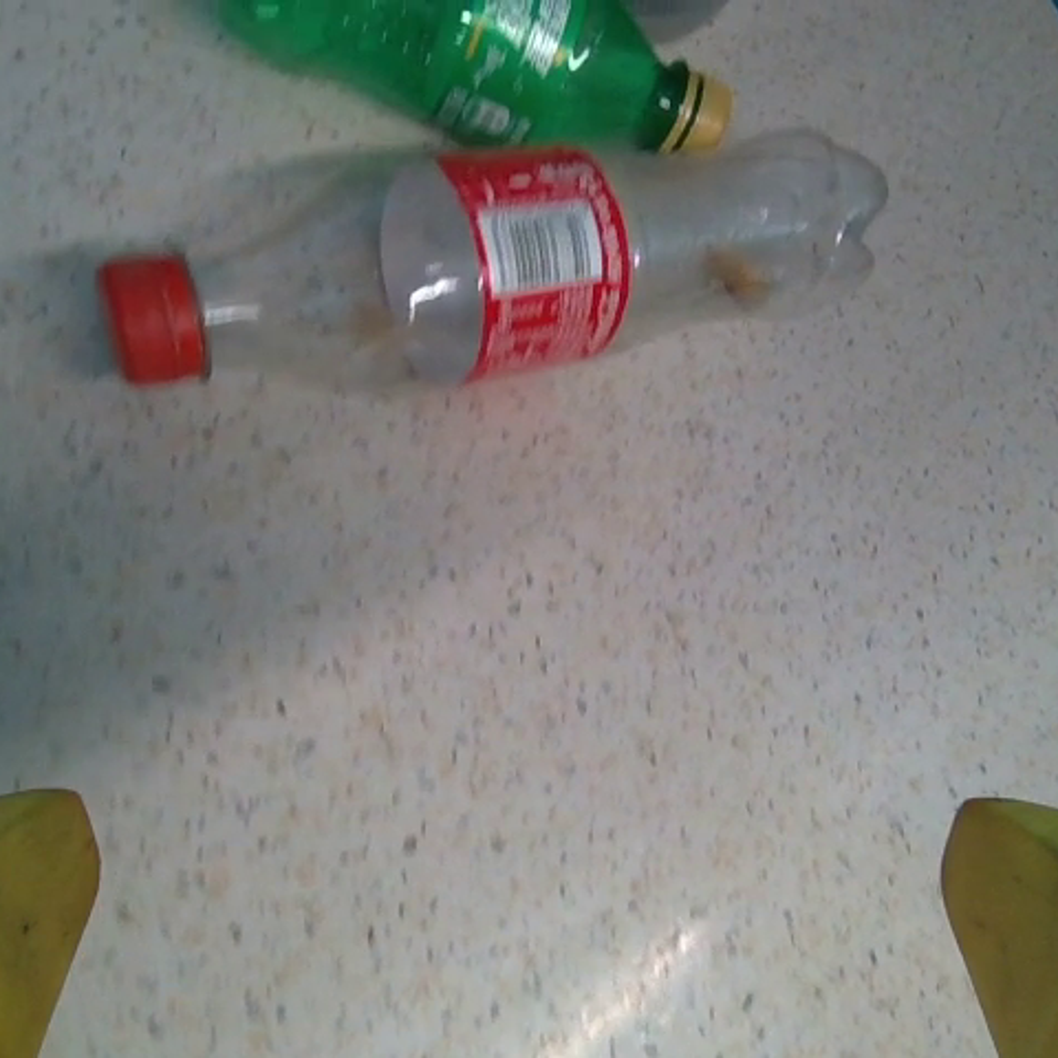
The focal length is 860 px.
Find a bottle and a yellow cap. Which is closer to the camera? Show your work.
Bottle: pixel (497, 71), depth ≈ 24.9 cm
Yellow cap: pixel (704, 115), depth ≈ 27.9 cm
Compare the depths: 24.9 < 27.9
Answer: bottle
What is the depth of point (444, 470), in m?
0.254
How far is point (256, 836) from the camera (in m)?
0.207
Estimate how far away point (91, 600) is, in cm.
20.7
